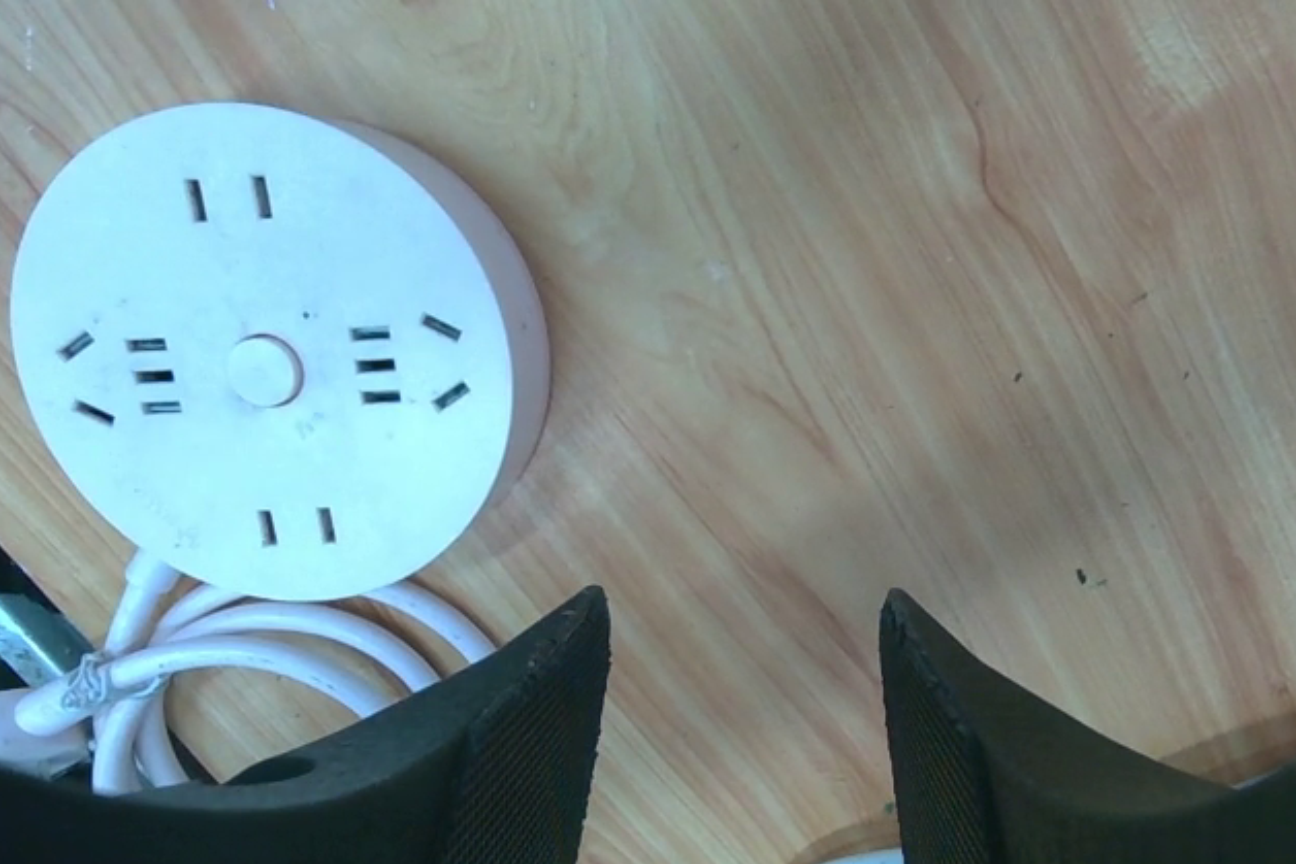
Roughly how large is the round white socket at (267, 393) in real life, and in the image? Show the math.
Actual size ≈ 9.9 cm
Edges: (227, 585), (325, 121)
Size in pixels = √((325 - 227)² + (585 - 121)²) = 474 px
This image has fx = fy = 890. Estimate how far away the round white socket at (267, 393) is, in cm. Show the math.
Depth = focal length · actual size / size in pixels = 890 · 9.9 / 474 = 18.6 cm
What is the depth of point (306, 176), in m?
0.166
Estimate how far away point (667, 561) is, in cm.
21.9
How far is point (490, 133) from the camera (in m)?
0.190
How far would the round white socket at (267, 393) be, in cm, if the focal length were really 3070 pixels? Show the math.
Depth = focal length · actual size / size in pixels = 3070 · 9.9 / 474 = 64.1 cm
